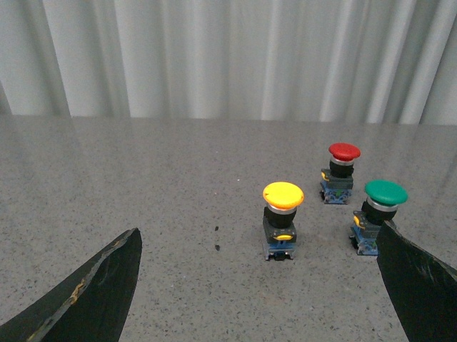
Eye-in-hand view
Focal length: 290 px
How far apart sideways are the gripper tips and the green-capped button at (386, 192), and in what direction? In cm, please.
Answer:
Right by 14 cm.
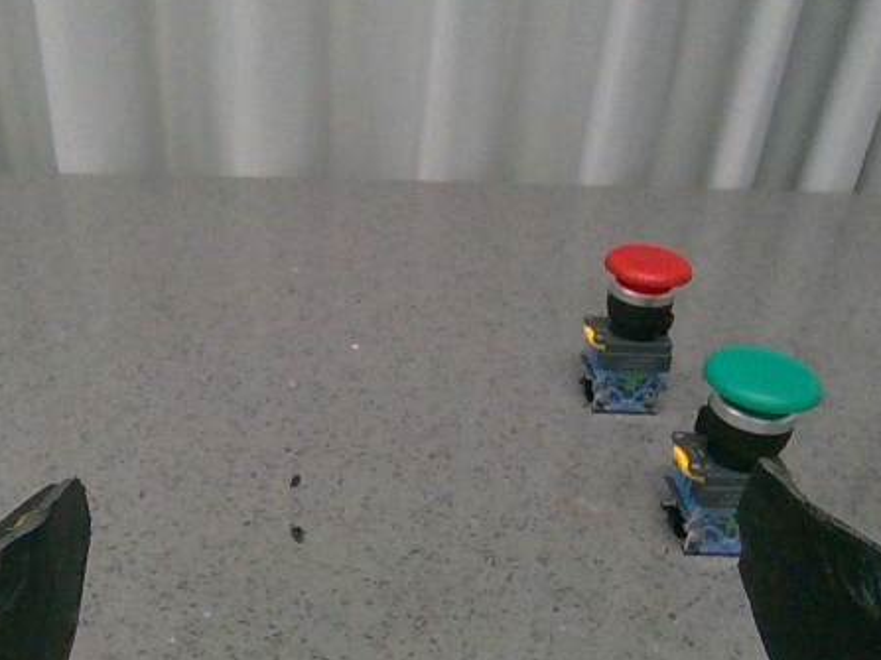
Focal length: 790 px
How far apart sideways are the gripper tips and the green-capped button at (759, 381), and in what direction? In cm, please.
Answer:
Right by 14 cm.
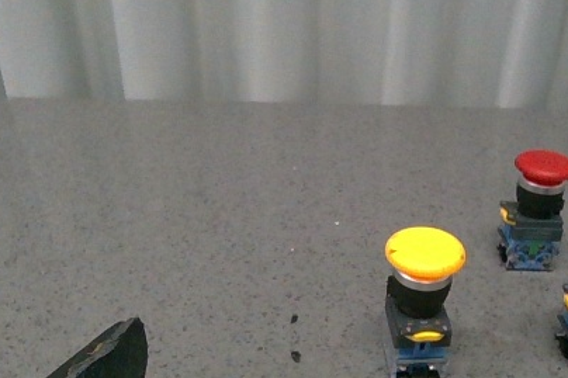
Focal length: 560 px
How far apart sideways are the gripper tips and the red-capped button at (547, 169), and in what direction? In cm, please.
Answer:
Right by 14 cm.
